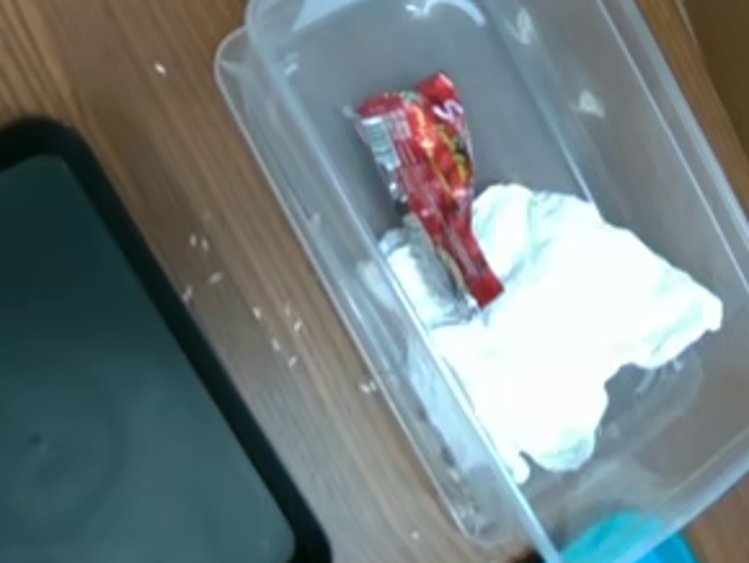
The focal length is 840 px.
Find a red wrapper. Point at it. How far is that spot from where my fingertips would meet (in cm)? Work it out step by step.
Where the fingertips would meet: at (388, 561), depth ≈ 9.5 cm
Red wrapper: at (411, 122), depth ≈ 46.4 cm
Ahead = object depth - fingertip depth = 46.4 - 9.5 = 36.9 cm
Right of the fingertips ≈ 0.9 cm
Down from the fingertips ≈ -11.2 cm
Total distance = √(ahead² + right² + down²) = √(36.9² + 0.9² + (-11.2)²) = 38.6 cm
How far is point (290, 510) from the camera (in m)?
0.448
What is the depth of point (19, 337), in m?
0.411
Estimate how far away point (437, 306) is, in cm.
45.9
